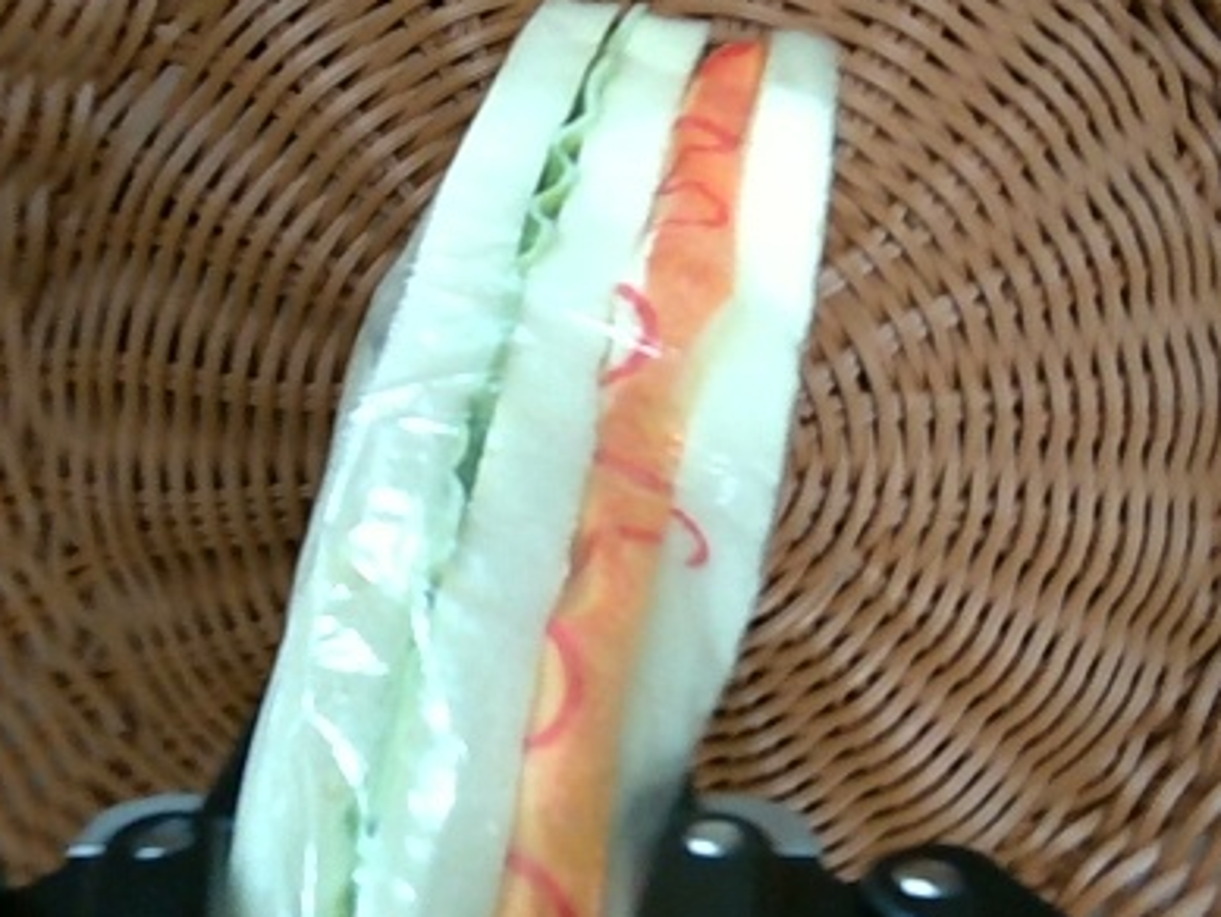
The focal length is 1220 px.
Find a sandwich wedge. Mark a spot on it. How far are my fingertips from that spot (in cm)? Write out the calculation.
Where the fingertips would meet: pixel (477, 739), depth ~ 16.3 cm
Sandwich wedge: pixel (560, 557), depth ~ 13.0 cm
Forward = object depth - fingertip depth = 13.0 - 16.3 = -3.3 cm
Right of the fingertips ~ 1.1 cm
Down from the fingertips ~ -3.0 cm
Distance = sqrt(forward**2 + right**2 + down**2) = sqrt((-3.3)**2 + 1.1**2 + (-3.0)**2) = 4.6 cm
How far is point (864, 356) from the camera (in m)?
0.22
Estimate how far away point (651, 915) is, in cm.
10.4
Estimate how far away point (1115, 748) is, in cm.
22.3
